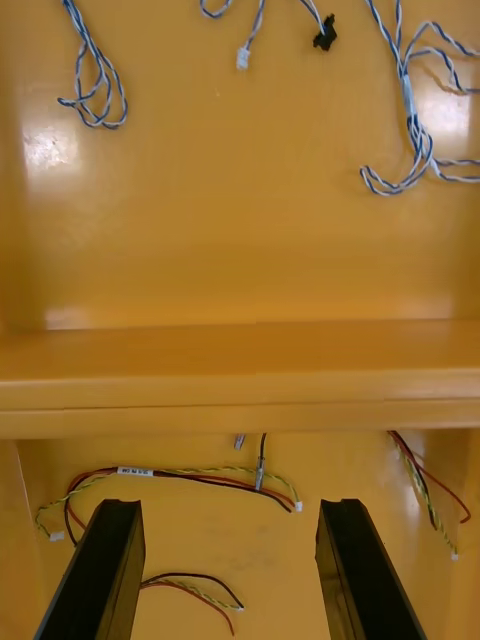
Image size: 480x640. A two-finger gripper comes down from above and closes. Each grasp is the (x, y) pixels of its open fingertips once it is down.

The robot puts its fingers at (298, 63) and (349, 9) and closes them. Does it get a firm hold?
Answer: Yes

